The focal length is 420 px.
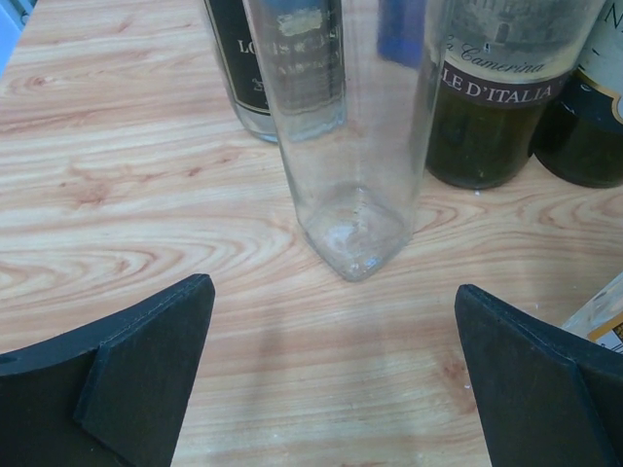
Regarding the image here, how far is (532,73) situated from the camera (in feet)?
0.589

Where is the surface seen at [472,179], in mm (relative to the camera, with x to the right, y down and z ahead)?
(97, -33, 249)

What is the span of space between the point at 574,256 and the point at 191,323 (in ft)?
0.690

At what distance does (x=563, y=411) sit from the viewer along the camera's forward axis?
0.250ft

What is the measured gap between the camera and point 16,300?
0.254 metres

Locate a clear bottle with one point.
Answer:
[344, 146]

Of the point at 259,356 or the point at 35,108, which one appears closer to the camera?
the point at 259,356

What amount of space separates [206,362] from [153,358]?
0.122 metres

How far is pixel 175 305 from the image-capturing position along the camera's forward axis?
0.119 metres

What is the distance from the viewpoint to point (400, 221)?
220 mm

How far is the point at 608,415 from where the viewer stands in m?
0.064

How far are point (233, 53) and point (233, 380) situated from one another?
175 mm

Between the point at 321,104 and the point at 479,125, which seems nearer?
the point at 321,104

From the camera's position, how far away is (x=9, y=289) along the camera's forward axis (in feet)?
0.848

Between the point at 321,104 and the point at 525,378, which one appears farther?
the point at 321,104

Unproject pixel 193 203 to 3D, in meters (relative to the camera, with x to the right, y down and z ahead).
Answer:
(-0.076, -0.019, 0.277)

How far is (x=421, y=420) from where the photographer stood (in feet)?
0.637

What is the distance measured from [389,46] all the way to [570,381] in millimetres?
106
